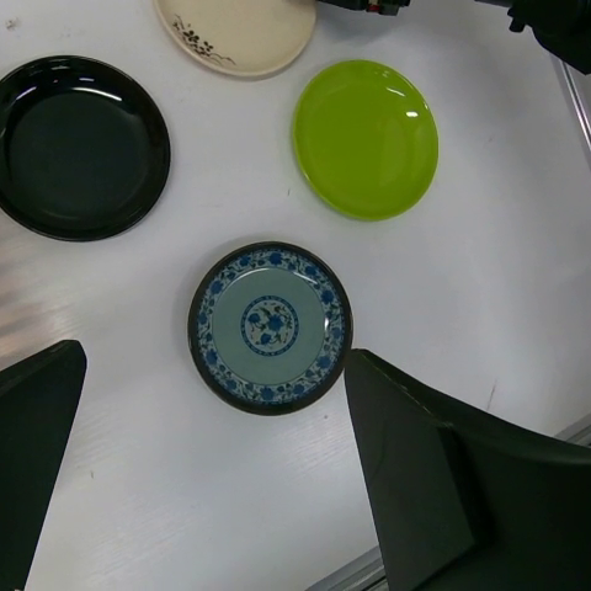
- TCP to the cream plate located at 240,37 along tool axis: 38.1 centimetres.
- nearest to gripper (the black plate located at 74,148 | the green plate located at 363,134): The black plate.
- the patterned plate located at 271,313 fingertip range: 28.8 centimetres.
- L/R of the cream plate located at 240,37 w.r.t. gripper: Right.
